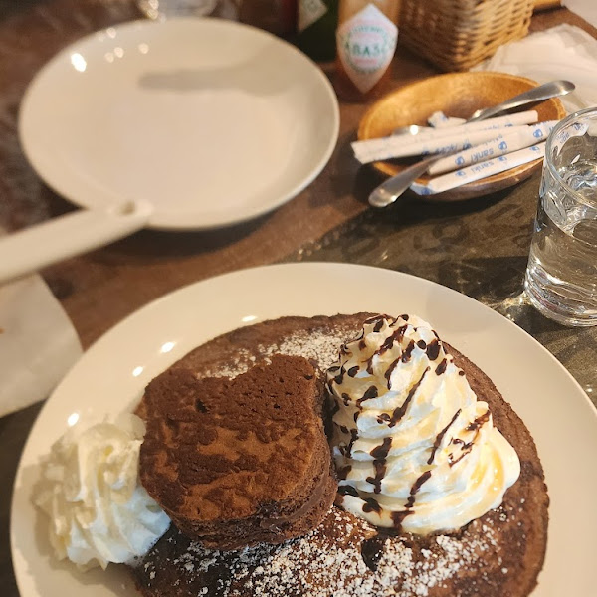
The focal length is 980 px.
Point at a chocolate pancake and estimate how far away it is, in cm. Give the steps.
Pixel: (346, 534)
Opposite edges: (173, 528), (543, 537)
Size in the image = sqrt((543 - 173)^2 + (537 - 528)^2) = 370 px
Physical size ≈ 14.6 cm
Depth = focal length * physical size / size in the image = 980 * 14.6 / 370 = 38.7 cm
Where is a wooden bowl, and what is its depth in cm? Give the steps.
Pixel: (454, 105)
Opposite edges: (360, 121), (565, 113)
Size in the image = sqrt((565 - 360)^2 + (121 - 113)^2) = 205 px
Physical size ≈ 11.6 cm
Depth = focal length * physical size / size in the image = 980 * 11.6 / 205 = 55.5 cm
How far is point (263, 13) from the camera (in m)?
0.66
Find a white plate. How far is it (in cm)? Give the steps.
Pixel: (180, 119)
Opposite edges: (19, 119), (338, 122)
Size in the image = sqrt((338 - 19)^2 + (122 - 119)^2) = 319 px
Physical size ≈ 18.3 cm
Depth = focal length * physical size / size in the image = 980 * 18.3 / 319 = 56.2 cm
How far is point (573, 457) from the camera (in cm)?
40.5
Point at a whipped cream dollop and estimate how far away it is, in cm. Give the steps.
Pixel: (413, 433)
Opposite edges: (363, 327), (459, 526)
Size in the image = sqrt((459 - 363)^2 + (526 - 327)^2) = 221 px
Physical size ≈ 8.7 cm
Depth = focal length * physical size / size in the image = 980 * 8.7 / 221 = 38.6 cm
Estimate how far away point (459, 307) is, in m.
0.45
